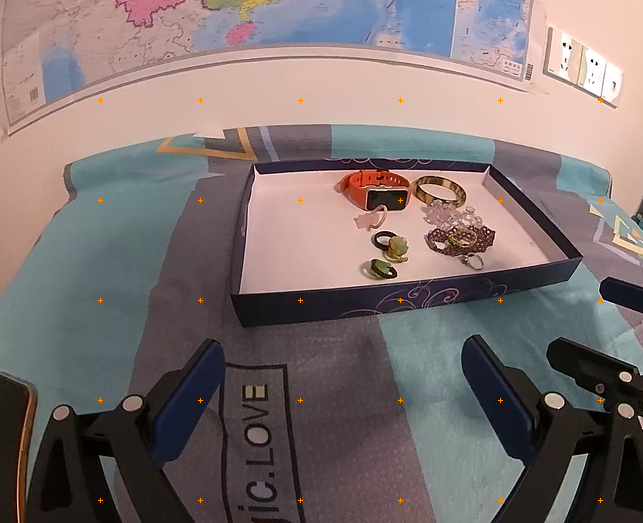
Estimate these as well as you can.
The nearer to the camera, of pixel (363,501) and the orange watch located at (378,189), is pixel (363,501).
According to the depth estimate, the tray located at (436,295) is 0.189 m from the camera.
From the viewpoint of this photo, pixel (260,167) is 0.304 m away.
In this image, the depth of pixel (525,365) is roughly 0.159 m.
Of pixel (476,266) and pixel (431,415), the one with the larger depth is pixel (476,266).
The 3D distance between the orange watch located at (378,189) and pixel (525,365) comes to 0.199 m.
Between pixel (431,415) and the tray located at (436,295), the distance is 0.081 m.
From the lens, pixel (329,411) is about 0.148 m away.
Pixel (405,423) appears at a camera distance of 0.141 m.
